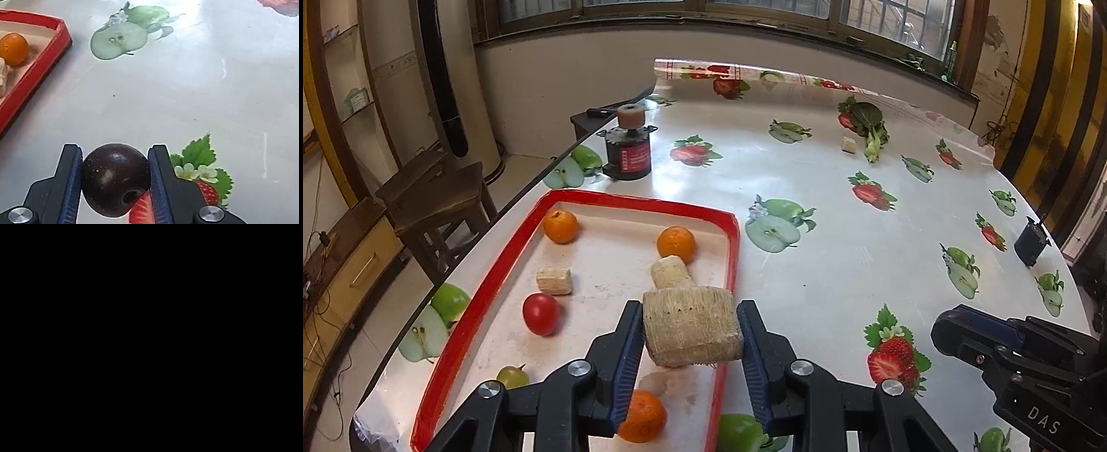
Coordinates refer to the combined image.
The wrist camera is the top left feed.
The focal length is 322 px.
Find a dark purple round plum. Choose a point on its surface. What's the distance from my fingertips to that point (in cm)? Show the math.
Where the fingertips would meet: pixel (115, 160), depth: about 12.9 cm
Dark purple round plum: pixel (115, 186), depth: about 11.1 cm
Ahead = object depth - fingertip depth = 11.1 - 12.9 = -1.8 cm
Right of the fingertips: about 0.0 cm
Down from the fingertips: about 0.5 cm
Straight-line distance = sqrt(ahead^2 + right^2 + down^2) = sqrt((-1.8)^2 + 0.0^2 + 0.5^2) = 1.9 cm
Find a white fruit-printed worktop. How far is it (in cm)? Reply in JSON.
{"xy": [235, 78], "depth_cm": 25.2}
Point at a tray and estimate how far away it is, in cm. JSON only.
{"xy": [21, 99], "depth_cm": 27.5}
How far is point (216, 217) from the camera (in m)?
0.076
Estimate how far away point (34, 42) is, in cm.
34.8
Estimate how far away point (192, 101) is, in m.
0.246
